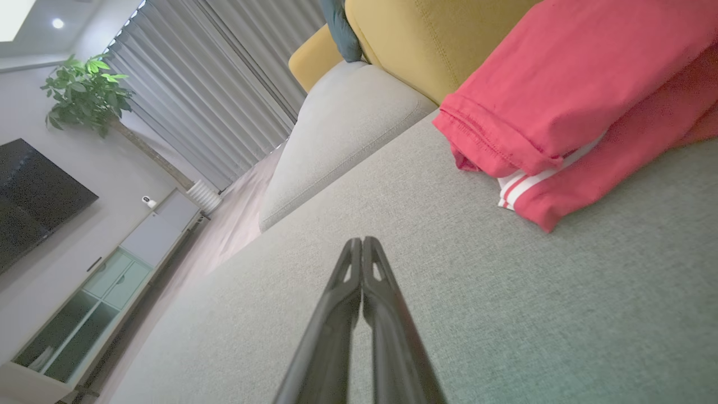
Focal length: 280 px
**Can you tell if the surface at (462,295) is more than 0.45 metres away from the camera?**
nope

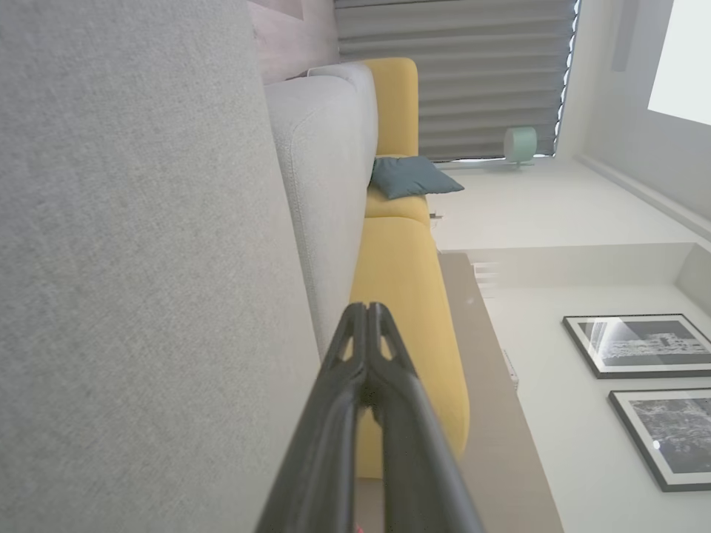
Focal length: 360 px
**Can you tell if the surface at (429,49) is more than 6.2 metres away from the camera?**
nope

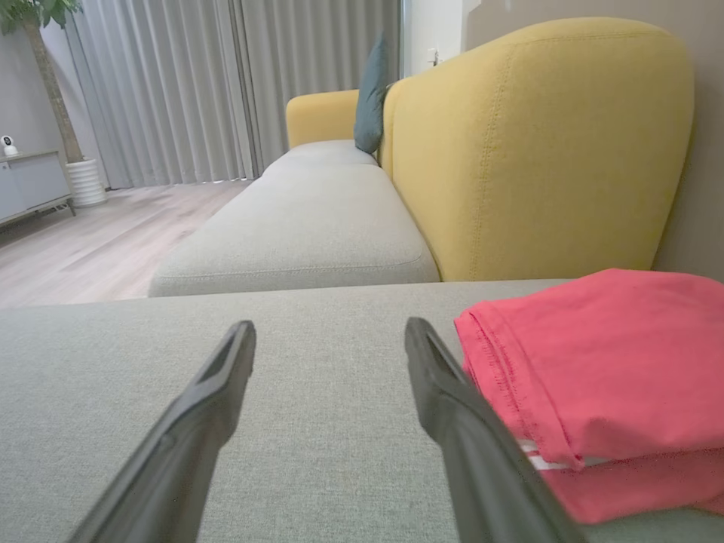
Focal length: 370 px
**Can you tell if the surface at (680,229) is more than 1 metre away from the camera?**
nope

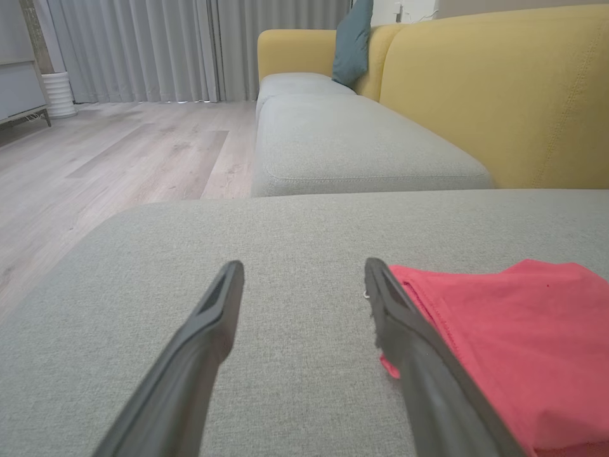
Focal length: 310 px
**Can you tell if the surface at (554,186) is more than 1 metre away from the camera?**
nope

